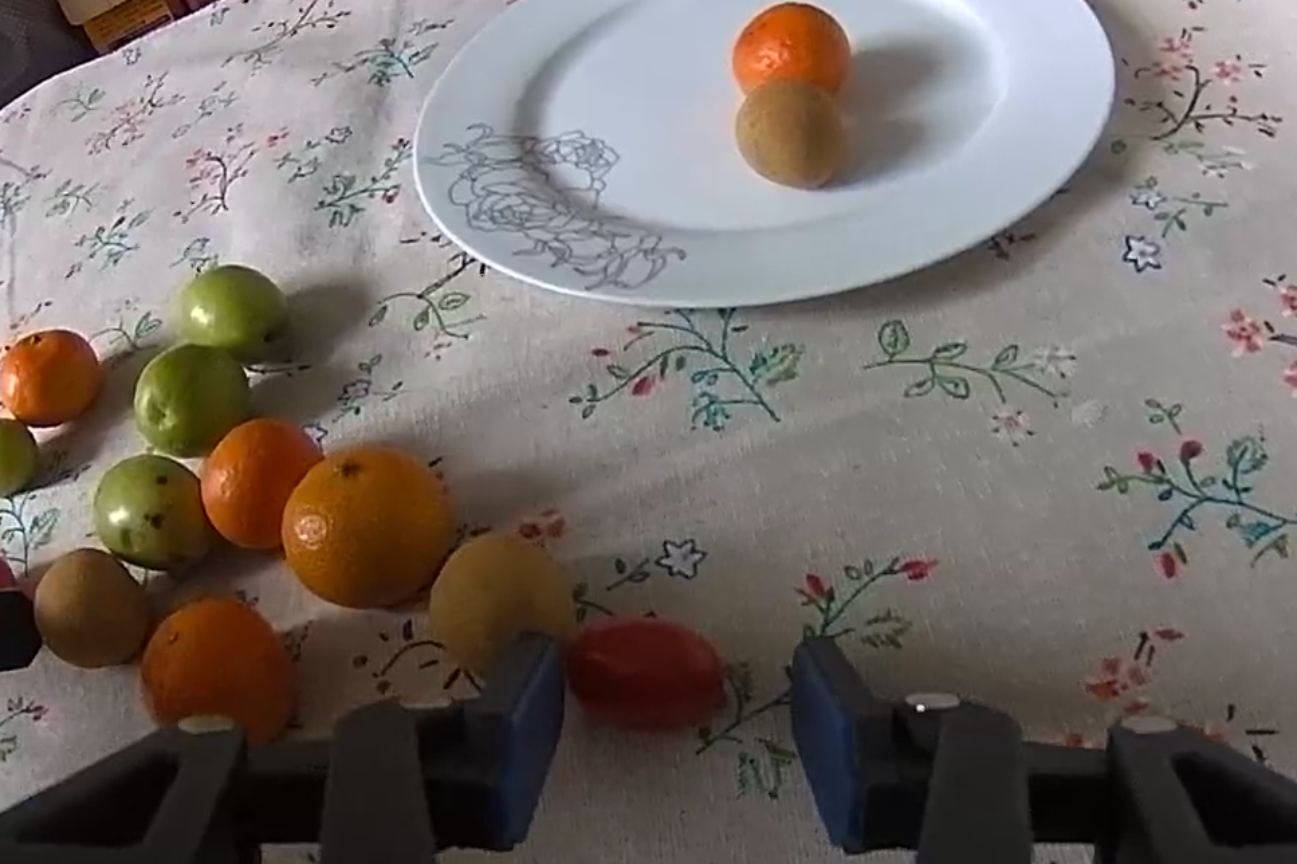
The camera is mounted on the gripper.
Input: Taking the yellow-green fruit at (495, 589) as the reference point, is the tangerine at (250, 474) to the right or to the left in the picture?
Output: left
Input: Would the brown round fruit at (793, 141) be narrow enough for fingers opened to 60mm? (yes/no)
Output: Yes
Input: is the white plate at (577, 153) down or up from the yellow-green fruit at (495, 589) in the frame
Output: up
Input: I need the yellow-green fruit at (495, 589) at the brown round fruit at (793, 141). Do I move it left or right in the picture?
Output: right
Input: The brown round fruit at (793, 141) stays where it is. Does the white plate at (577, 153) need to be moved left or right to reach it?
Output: right
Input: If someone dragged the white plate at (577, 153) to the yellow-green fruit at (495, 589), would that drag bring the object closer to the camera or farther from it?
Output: closer
